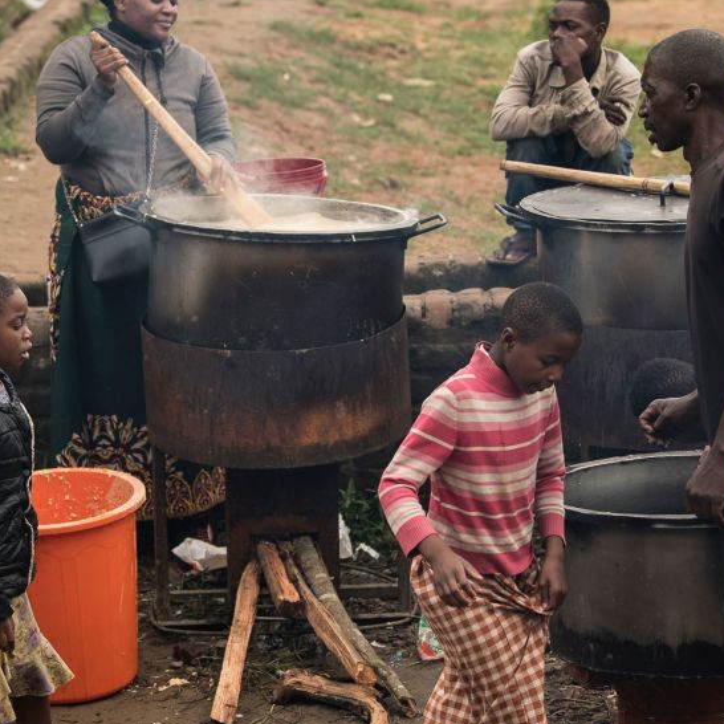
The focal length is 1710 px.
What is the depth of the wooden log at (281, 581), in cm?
554.7
